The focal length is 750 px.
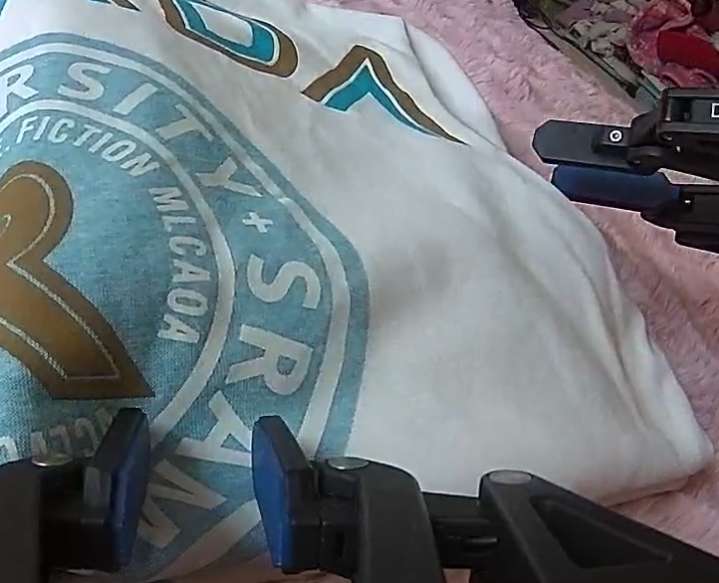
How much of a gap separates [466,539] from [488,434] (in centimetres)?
10.3

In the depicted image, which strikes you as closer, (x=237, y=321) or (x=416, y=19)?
(x=237, y=321)

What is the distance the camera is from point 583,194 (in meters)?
0.30

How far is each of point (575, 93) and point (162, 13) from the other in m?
0.49

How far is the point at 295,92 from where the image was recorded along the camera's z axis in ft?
0.91

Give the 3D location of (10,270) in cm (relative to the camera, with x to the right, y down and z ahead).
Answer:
(-7.7, -0.4, 15.4)

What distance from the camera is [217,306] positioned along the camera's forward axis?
164 millimetres

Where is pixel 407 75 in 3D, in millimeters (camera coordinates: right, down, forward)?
(27, -107, 363)

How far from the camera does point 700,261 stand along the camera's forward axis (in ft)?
1.56

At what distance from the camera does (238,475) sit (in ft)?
0.48

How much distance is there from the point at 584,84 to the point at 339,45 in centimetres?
45.4

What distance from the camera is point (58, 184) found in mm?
170

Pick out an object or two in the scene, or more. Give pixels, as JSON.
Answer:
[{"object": "folded white T-shirt", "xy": [295, 230]}]

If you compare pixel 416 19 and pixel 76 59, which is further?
pixel 416 19

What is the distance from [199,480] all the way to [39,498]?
0.06 metres

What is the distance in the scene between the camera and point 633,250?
1.379 ft

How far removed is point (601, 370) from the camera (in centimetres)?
23.9

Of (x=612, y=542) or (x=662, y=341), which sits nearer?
(x=612, y=542)
